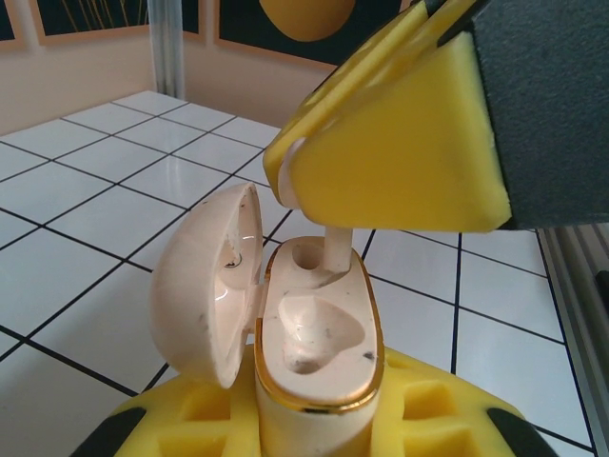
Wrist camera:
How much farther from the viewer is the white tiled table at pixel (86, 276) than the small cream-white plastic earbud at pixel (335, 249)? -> 235 mm
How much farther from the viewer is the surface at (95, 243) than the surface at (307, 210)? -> 280 mm
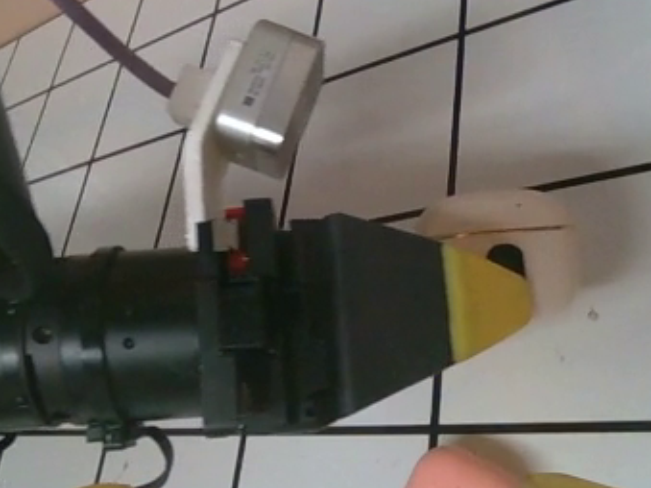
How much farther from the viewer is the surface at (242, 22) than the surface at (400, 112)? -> 127 mm
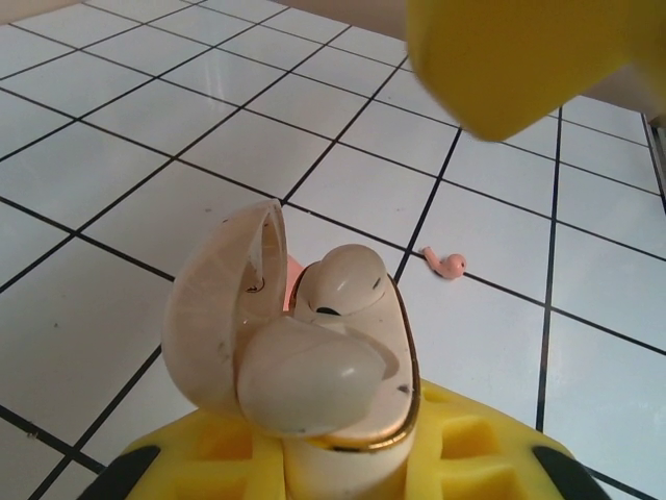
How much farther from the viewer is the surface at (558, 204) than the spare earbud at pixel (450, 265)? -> 79 mm
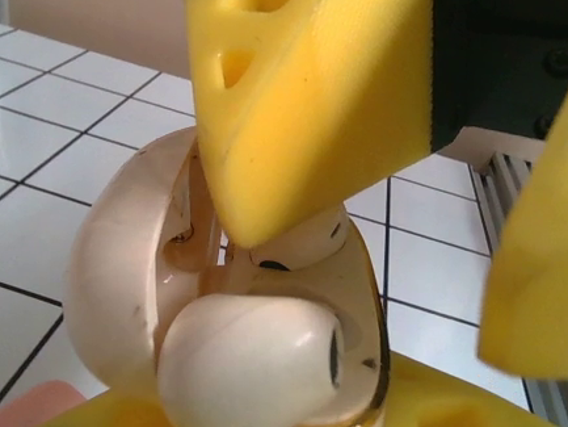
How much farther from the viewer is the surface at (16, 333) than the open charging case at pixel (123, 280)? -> 245 mm
